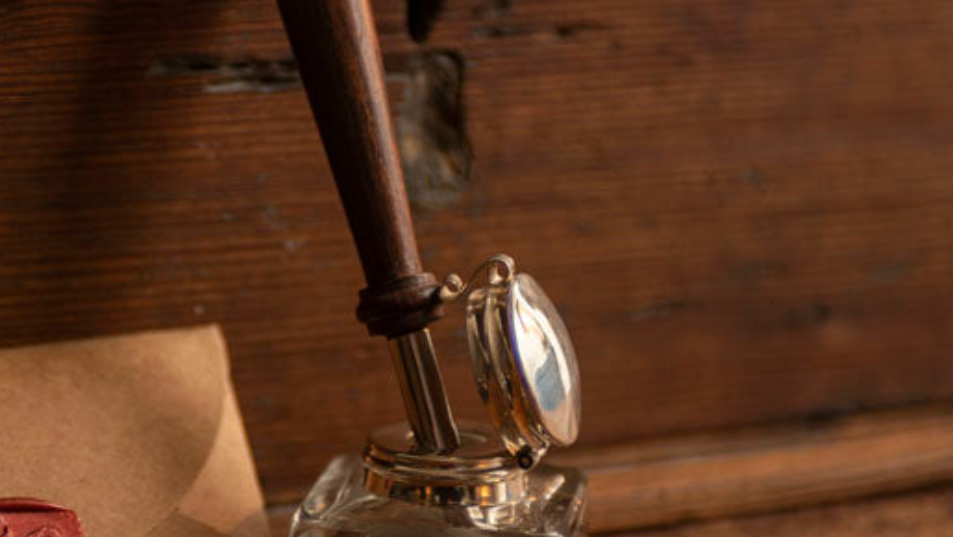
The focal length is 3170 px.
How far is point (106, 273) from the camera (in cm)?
58.6
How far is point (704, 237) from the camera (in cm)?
63.6
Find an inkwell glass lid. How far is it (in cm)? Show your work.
Location: (520, 360)
Endpoints: (493, 258), (548, 449)
Size in pixels = sqrt((548 - 493)^2 + (449 - 258)^2) = 199 px
Real size ≈ 3.4 cm
Distance = focal length * real size / size in pixels = 3170 * 3.4 / 199 = 54.2 cm
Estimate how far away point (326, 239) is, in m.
0.60
